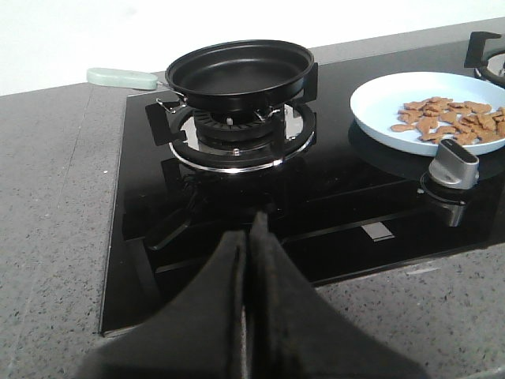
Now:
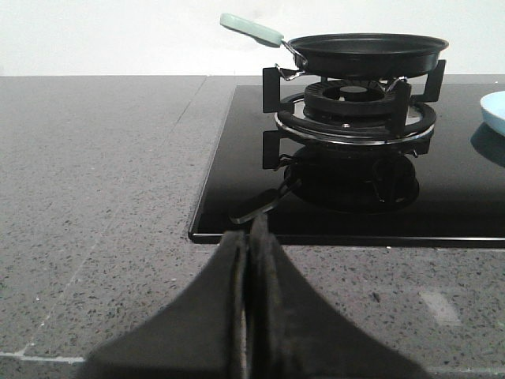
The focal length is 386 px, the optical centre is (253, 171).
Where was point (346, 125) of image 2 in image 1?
[236, 151]
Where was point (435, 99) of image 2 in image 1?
[315, 98]
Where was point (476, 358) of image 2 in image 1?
out of view
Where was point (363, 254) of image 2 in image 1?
hidden
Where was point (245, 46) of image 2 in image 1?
[127, 46]
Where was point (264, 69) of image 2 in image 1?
[147, 108]
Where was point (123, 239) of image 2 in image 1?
[38, 350]
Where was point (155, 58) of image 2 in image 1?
[30, 72]
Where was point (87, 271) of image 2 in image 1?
out of view
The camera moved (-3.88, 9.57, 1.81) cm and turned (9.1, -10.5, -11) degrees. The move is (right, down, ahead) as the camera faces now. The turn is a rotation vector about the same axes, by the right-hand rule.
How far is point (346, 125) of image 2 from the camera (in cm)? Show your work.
Match in image 1: (236, 151)
Lens distortion: small
With the camera's turn undone = (236, 151) rotated by (-9.1, 10.5, 11) degrees = (305, 216)
Disparity in y = 216 - 125 = 91 px
Pixels from centre = 216 - 171 = 45 px
Depth = (focal length * move down - pixels from centre * move ahead) / disparity = (386 * 9.57 - 45 * 1.81) / 91 = (3694.02 - 81.45) / 91 = 3612.57 / 91 = 39.7 cm
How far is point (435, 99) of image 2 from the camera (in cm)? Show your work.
Match in image 1: (315, 98)
Lens distortion: small
With the camera's turn undone = (315, 98) rotated by (-9.1, 10.5, 11) degrees = (396, 178)
Disparity in y = 178 - 99 = 79 px
Pixels from centre = 178 - 171 = 7 px
Depth = (focal length * move down - pixels from centre * move ahead) / disparity = (386 * 9.57 - 7 * 1.81) / 79 = (3694.02 - 12.67) / 79 = 3681.35 / 79 = 46.6 cm
